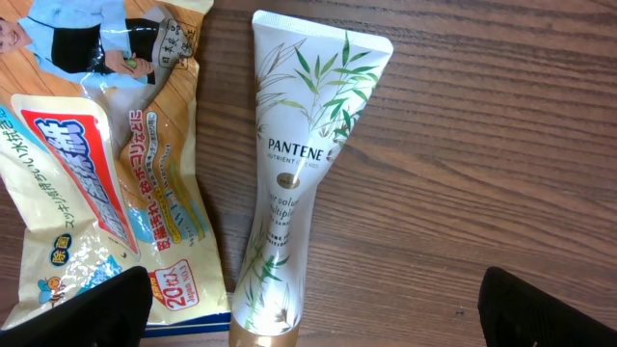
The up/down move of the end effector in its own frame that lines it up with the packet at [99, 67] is 54 mm up.
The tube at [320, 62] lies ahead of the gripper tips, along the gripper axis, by 103 mm.
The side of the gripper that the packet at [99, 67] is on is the left.
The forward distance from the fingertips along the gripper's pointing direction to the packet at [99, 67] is 74 mm.
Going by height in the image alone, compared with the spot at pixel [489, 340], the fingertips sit higher.
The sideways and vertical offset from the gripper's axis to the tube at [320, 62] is 6 mm to the right and 53 mm up.
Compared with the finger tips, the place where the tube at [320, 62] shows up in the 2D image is higher.
